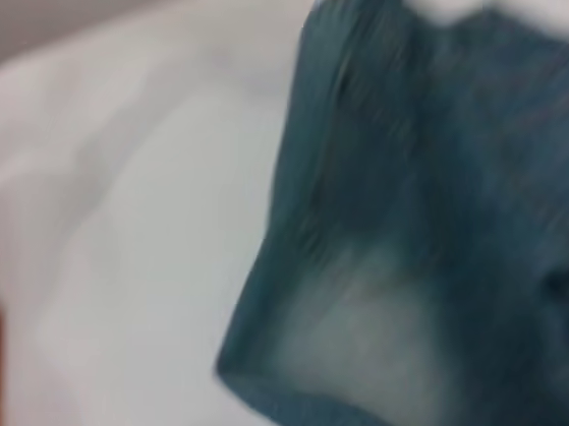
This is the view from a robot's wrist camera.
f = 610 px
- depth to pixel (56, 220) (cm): 53.9
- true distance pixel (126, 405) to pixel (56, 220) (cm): 22.1
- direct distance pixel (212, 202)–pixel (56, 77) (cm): 36.7
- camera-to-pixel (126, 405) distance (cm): 37.7
